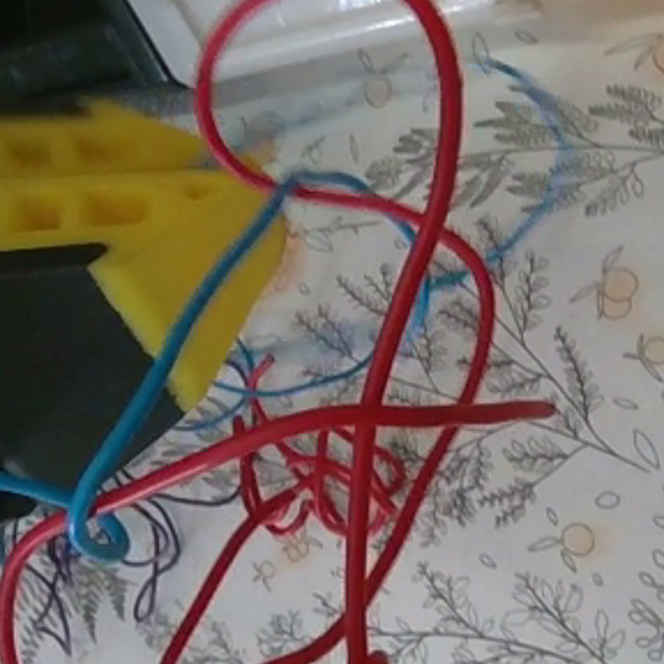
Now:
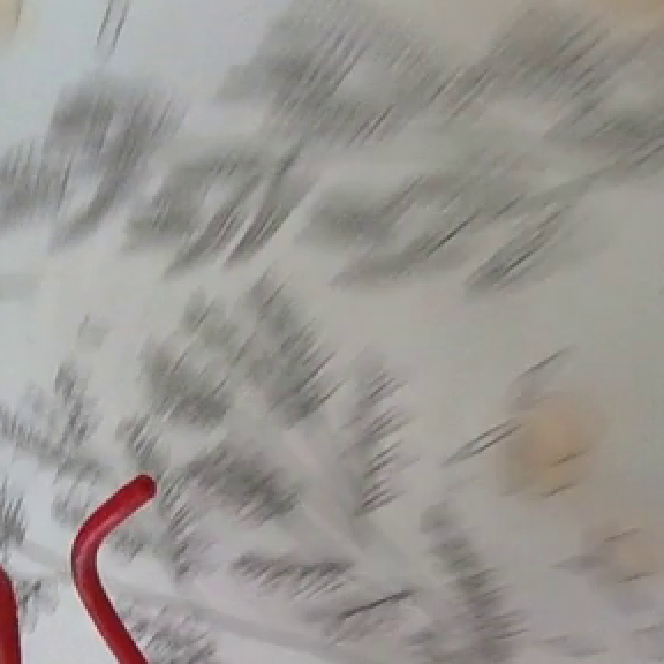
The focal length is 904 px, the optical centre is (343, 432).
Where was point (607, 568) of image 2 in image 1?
[645, 357]
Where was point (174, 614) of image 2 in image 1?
[421, 392]
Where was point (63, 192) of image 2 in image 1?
[396, 177]
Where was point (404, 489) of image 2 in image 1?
[544, 318]
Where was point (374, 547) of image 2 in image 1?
[527, 350]
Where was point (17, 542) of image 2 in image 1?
[348, 356]
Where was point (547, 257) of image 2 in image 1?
[620, 197]
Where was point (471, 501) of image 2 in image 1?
[577, 323]
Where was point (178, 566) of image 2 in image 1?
[427, 365]
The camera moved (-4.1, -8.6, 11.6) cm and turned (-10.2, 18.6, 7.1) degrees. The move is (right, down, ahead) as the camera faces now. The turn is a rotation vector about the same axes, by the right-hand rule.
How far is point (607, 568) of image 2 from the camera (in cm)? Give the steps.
Same point in image 1: (645, 357)
Lens distortion: small
Corrected for the turn = (645, 357) rotated by (10.2, -18.6, -7.1) degrees = (325, 179)
Disparity in y = 179 - 568 = -389 px
Pixels from centre = 179 - 432 = -253 px
Depth = (focal length * move down - pixels from centre * move ahead) / disparity = (904 * (-8.6) - (-253) * 11.6) / (-389) = (-7774.4 - (-2934.8)) / (-389) = -4839.6 / (-389) = 12.4 cm
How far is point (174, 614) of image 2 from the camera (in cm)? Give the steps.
Same point in image 1: (421, 392)
Lens distortion: small
Corrected for the turn = (421, 392) rotated by (10.2, -18.6, -7.1) degrees = (105, 232)
Disparity in y = 232 - 614 = -382 px
Pixels from centre = 232 - 432 = -200 px
Depth = (focal length * move down - pixels from centre * move ahead) / disparity = (904 * (-8.6) - (-200) * 11.6) / (-382) = (-7774.4 - (-2320)) / (-382) = -5454.4 / (-382) = 14.3 cm
